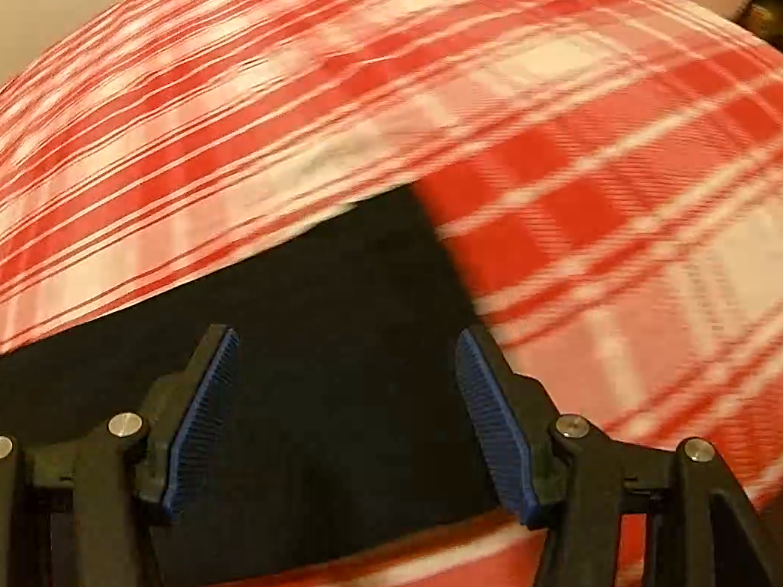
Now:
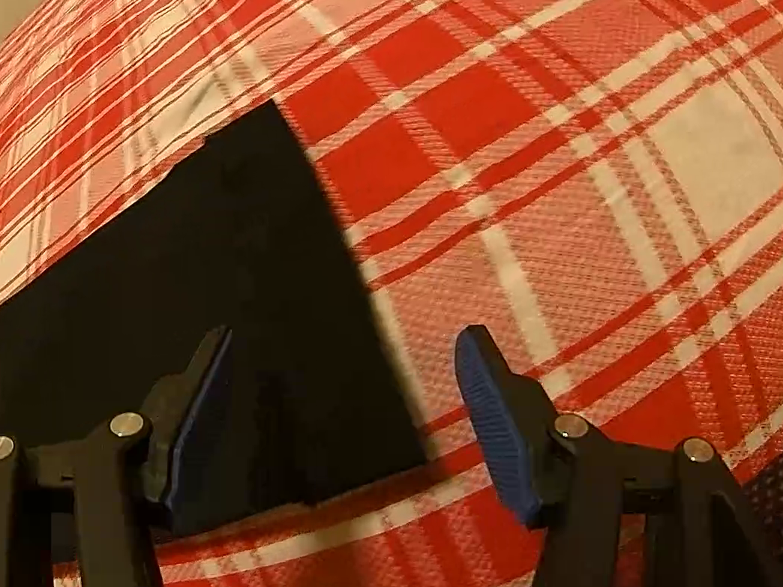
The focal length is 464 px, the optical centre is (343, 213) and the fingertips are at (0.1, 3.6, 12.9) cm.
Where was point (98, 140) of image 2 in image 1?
[191, 181]
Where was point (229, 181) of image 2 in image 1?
[372, 248]
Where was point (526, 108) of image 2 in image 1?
[620, 216]
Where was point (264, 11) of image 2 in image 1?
[373, 89]
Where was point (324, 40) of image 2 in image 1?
[443, 131]
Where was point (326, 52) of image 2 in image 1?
[448, 143]
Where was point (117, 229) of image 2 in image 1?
[229, 273]
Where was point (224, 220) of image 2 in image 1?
[359, 281]
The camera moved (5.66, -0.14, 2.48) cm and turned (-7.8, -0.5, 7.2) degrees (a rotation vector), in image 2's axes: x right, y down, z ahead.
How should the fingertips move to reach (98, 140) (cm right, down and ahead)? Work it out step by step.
Same point in image 1: (191, 181)
Lens distortion: too large to triangulate
Depth by eye ≈ 26.8 cm
Right of the camera ≈ -15.9 cm
Down from the camera ≈ -4.8 cm
Offset = (right, down, depth) - fingertips = (-15.9, -4.8, 26.8) - (0.1, 3.6, 12.9) = (-16.0, -8.4, 13.9) cm
Between the fingers? no
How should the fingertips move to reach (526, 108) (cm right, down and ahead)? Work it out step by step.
Same point in image 1: (620, 216)
Lens distortion: too large to triangulate
Depth by eye ≈ 14.6 cm
Right of the camera ≈ 6.2 cm
Down from the camera ≈ -3.6 cm
Offset = (right, down, depth) - fingertips = (6.2, -3.6, 14.6) - (0.1, 3.6, 12.9) = (6.1, -7.2, 1.7) cm
Between the fingers? no
